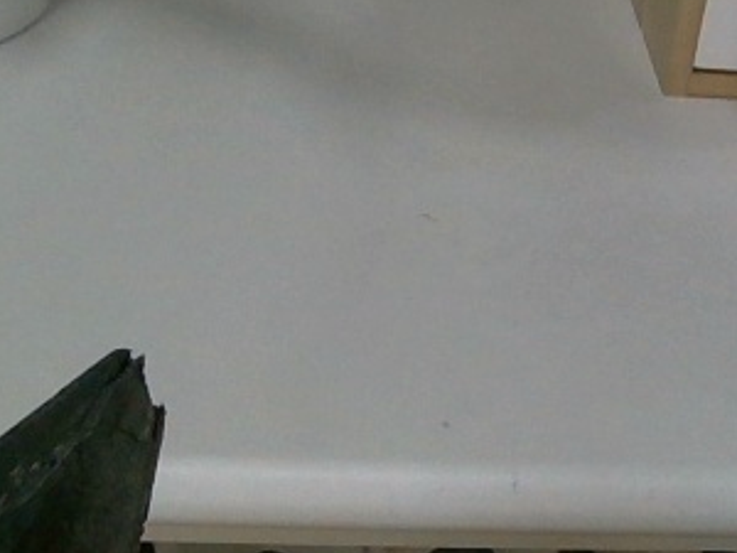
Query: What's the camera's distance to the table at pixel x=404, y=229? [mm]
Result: 363 mm
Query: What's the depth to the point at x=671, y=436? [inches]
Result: 11.0 in
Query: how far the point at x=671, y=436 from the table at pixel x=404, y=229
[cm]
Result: 12.8 cm
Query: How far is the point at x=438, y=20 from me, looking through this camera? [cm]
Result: 51.0 cm
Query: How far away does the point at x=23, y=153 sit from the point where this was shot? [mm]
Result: 409 mm
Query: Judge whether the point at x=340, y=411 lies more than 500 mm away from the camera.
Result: no
